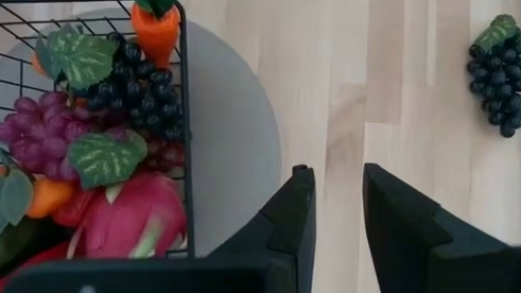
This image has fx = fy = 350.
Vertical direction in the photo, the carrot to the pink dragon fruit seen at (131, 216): down.
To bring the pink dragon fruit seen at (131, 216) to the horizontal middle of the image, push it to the right.
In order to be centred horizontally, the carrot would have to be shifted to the right.
